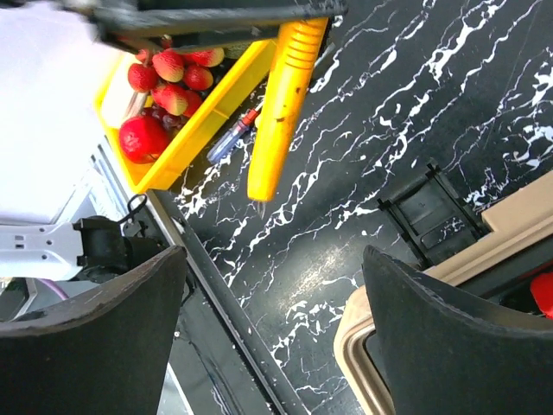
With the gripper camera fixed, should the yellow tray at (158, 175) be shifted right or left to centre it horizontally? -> Right.
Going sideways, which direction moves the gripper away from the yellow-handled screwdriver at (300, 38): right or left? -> Left.
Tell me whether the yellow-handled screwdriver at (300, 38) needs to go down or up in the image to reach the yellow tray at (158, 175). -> Down.
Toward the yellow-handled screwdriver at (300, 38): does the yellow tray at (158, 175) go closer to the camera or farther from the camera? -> Closer.
